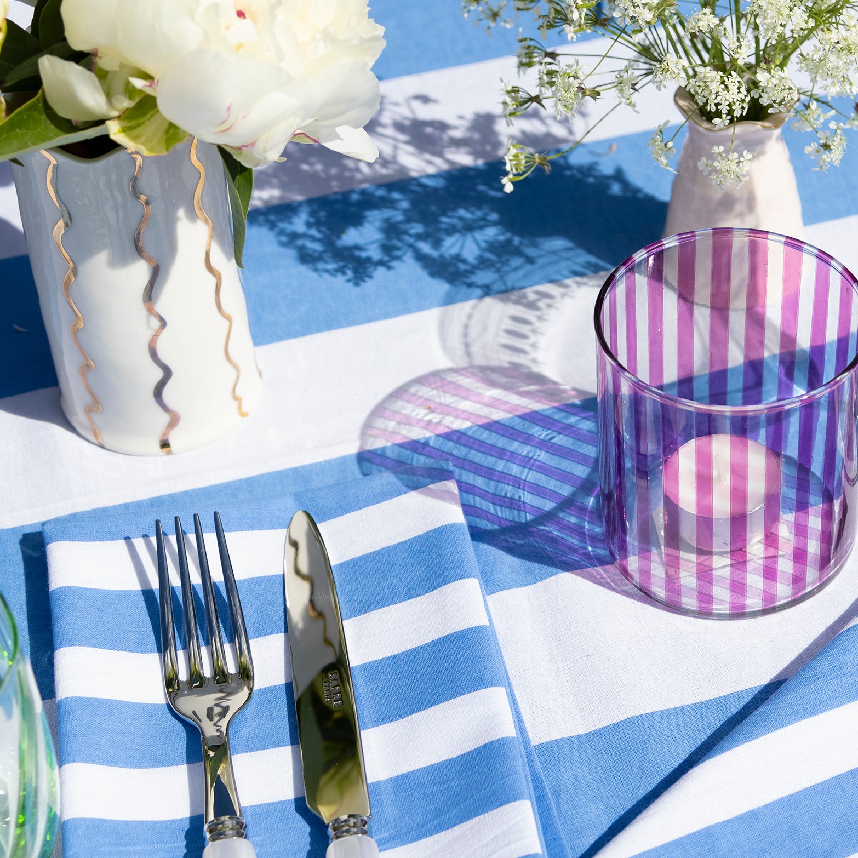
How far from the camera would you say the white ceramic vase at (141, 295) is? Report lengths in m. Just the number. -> 0.699
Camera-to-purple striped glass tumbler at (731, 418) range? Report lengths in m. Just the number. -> 0.710
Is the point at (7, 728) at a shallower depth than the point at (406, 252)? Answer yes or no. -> Yes.
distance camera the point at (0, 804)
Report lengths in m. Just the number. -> 0.602
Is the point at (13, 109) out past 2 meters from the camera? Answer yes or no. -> No.
